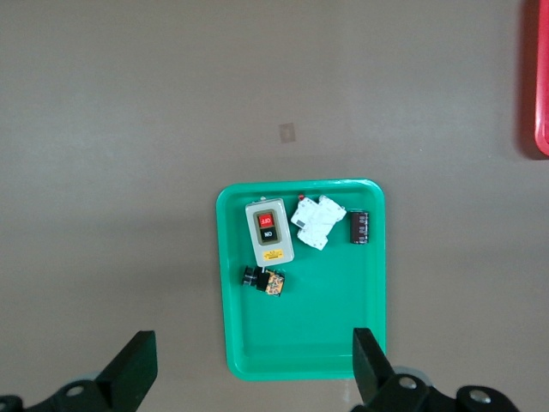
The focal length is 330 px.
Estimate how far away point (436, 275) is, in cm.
55.6
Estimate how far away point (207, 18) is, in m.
0.519
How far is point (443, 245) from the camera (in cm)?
55.0
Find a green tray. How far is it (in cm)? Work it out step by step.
Position in the image: (294, 335)
Edge pixels: (299, 181), (307, 379)
Size in pixels = sqrt((307 - 299)**2 + (379 - 181)**2) = 198 px
Physical size ~ 33.1 cm
Depth = focal length * physical size / size in pixels = 330 * 33.1 / 198 = 55.2 cm
